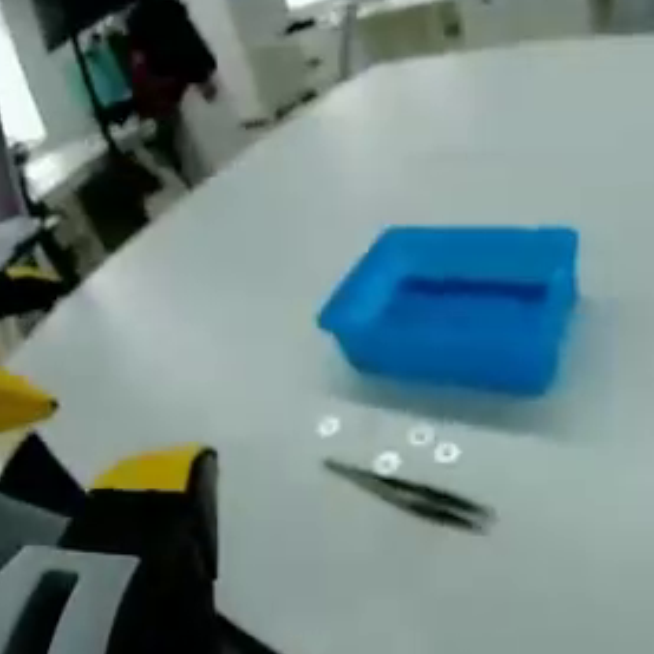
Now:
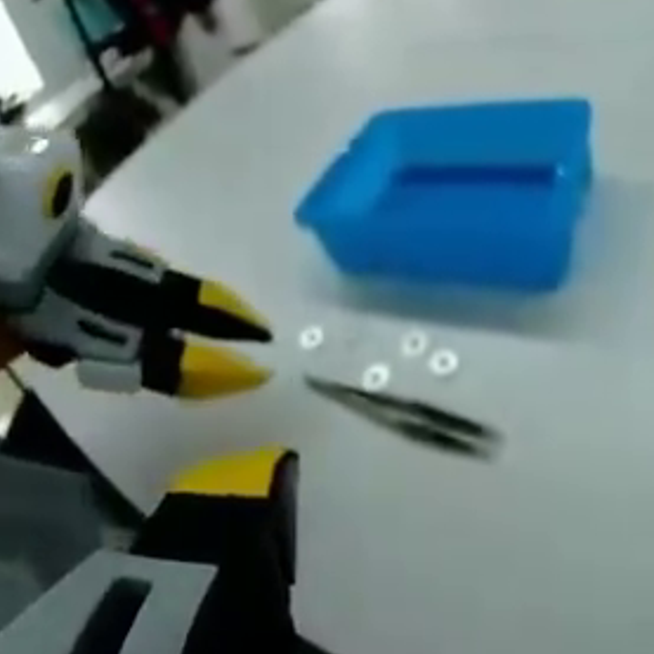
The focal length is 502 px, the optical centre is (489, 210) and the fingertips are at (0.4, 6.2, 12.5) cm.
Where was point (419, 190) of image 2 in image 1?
[424, 299]
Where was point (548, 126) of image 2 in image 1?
[540, 251]
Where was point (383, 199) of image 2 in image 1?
[392, 307]
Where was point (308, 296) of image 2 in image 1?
[325, 391]
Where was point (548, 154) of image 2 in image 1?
[540, 274]
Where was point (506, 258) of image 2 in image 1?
[500, 368]
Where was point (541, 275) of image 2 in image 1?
[531, 383]
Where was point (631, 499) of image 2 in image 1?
[615, 568]
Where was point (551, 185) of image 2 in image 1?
[541, 302]
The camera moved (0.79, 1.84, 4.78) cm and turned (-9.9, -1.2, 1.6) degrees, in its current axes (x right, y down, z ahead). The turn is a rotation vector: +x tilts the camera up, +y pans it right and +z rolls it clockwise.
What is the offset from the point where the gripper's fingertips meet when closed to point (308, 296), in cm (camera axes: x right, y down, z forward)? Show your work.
Same point in image 1: (325, 391)
Lens distortion: too large to triangulate
Estimated depth ~ 32.3 cm
Right of the camera ~ -12.3 cm
Down from the camera ~ 5.8 cm
From the fingertips = (right, down, depth) - fingertips = (-12.3, 5.8, 32.3) - (0.4, 6.2, 12.5) = (-12.7, -0.4, 19.8) cm
Between the fingers? no
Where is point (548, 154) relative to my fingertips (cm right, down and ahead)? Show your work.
Same point in image 1: (540, 274)
Lens distortion: small
With the camera's turn undone = (540, 274) rotated by (9.9, 1.2, -1.6) degrees = (551, 185)
Parallax in y = 185 - 154 = 31 px
Pixels from centre = 185 - 210 = -25 px
Depth = (focal length * move down - pixels from centre * move ahead) / parallax = (502 * 1.84 - (-25) * 4.78) / 31 = (923.68 - (-119.5)) / 31 = 1043.18 / 31 = 33.7 cm
Right of the camera = (x - centre x) * depth / focal length = (548 - 489) * 33.7 / 502 = 4.0 cm
Down from the camera = (y - centre y) * depth / focal length = (154 - 210) * 33.7 / 502 = -3.8 cm
From the fingertips = (right, down, depth) - fingertips = (4.0, -3.8, 33.7) - (0.4, 6.2, 12.5) = (3.6, -10.0, 21.2) cm
Between the fingers? no
